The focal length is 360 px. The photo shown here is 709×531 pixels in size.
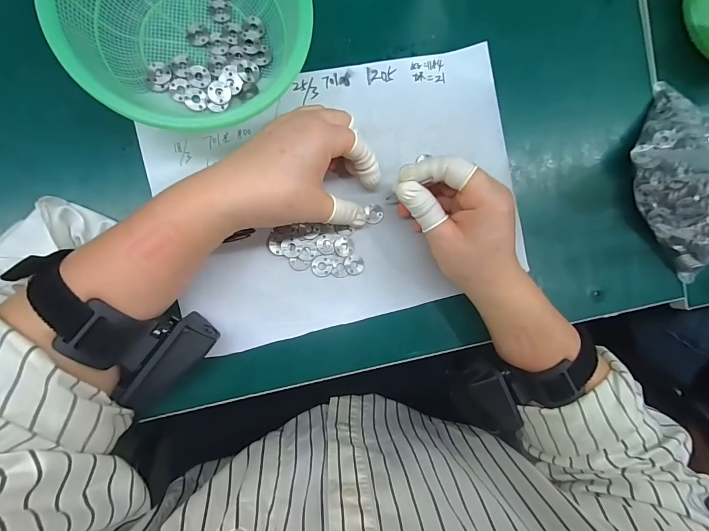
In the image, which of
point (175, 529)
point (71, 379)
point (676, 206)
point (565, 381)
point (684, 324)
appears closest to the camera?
point (71, 379)

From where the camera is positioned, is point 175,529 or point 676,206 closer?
point 175,529

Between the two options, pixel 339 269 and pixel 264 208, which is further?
pixel 339 269

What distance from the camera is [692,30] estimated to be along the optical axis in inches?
13.69

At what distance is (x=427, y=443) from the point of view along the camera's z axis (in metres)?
0.359

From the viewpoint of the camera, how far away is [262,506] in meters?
0.254

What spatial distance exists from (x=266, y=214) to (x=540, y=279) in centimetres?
25.3

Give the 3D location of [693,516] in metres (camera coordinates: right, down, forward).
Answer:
(0.231, 0.171, 0.246)

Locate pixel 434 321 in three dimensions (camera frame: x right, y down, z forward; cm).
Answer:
(7.0, 4.9, 31.5)

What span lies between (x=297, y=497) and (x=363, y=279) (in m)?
0.178

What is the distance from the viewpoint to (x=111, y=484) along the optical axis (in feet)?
0.760

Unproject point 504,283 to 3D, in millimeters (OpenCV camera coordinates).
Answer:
(108, 13, 261)

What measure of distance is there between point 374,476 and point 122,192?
0.307 meters

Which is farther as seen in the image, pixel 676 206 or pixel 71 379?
pixel 676 206

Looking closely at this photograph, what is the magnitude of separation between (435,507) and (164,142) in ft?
1.112

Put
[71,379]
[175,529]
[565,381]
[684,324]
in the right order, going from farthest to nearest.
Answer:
[684,324] → [565,381] → [175,529] → [71,379]

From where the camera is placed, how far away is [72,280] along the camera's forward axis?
204 millimetres

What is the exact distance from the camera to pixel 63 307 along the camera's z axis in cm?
20.2

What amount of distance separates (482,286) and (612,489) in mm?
185

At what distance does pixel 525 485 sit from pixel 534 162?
11.05 inches

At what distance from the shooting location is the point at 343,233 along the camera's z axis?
0.300 meters

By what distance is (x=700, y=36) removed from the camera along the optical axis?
34.3cm

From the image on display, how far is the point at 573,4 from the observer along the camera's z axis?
0.333 meters
